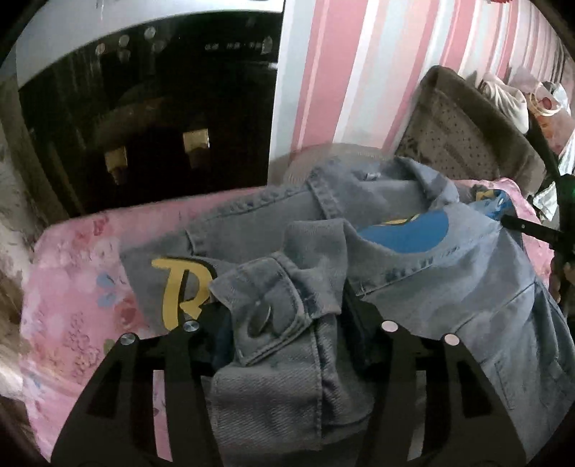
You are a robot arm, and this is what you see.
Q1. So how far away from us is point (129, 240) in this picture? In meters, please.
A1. 0.156 meters

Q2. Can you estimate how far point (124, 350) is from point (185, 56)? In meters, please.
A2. 0.261 meters

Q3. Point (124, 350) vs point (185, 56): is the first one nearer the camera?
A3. yes

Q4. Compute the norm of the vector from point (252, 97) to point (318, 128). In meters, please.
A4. 0.474 meters

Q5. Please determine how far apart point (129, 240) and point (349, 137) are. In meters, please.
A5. 0.753 meters

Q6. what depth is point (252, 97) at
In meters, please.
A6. 0.246 meters

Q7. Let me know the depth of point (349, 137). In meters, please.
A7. 0.725 meters

